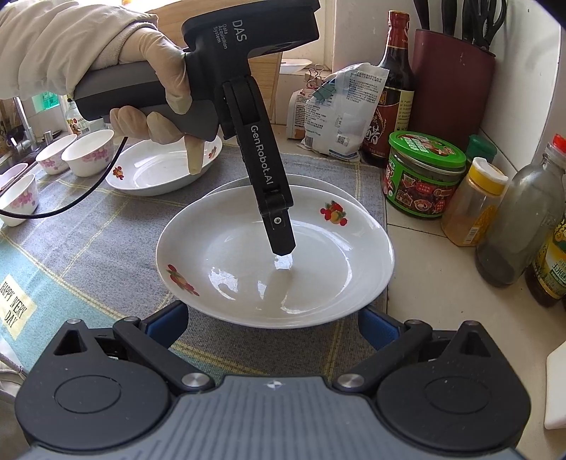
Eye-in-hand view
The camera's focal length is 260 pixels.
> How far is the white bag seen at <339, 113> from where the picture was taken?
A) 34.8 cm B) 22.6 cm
A
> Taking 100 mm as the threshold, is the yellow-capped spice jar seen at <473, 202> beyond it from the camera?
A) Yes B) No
A
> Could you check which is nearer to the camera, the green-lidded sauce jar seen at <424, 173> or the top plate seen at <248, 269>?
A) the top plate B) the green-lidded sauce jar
A
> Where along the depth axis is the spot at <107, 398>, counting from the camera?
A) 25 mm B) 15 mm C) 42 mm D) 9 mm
C
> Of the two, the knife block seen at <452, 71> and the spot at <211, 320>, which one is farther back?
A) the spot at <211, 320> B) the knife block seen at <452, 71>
B
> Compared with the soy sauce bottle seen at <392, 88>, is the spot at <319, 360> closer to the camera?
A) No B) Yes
B
